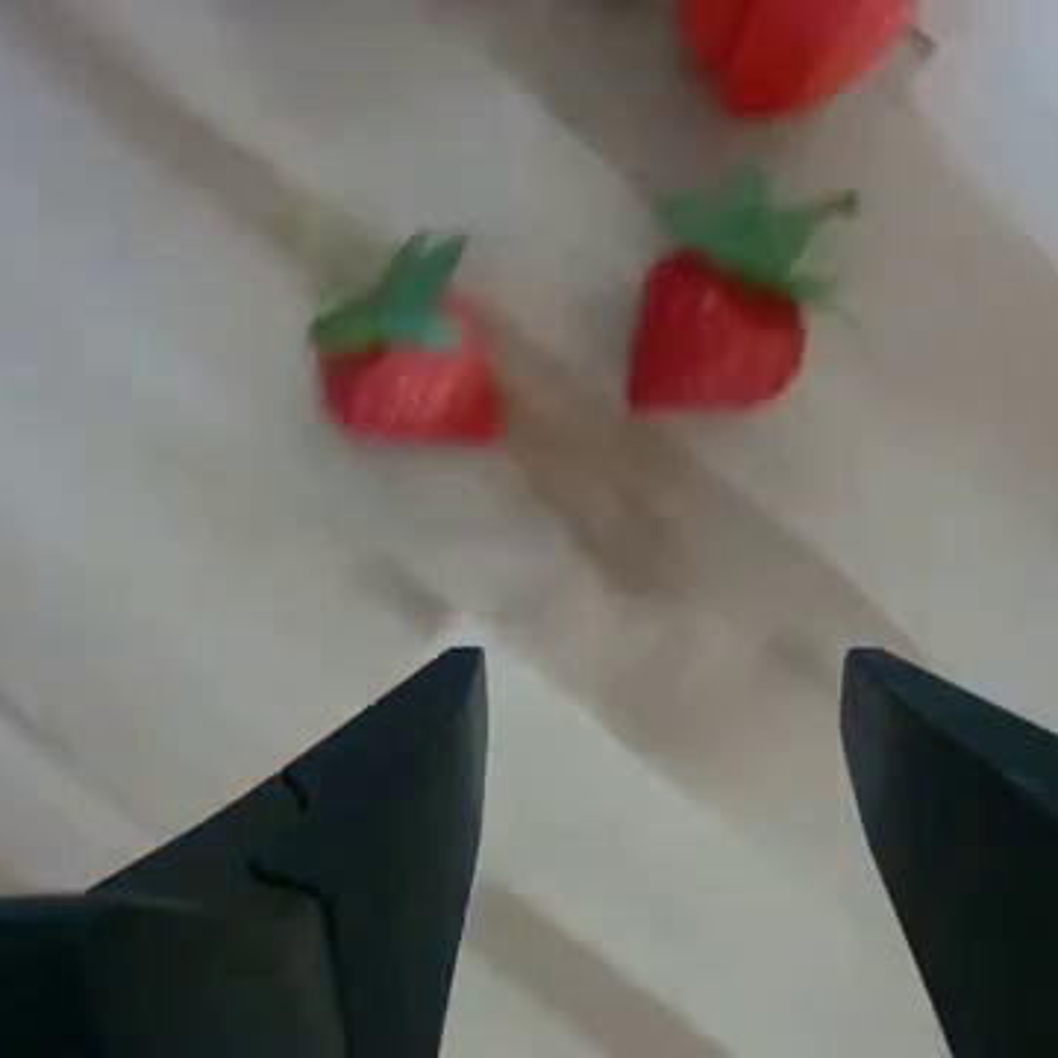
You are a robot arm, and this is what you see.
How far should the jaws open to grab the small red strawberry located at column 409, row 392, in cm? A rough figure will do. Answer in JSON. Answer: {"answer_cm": 3}
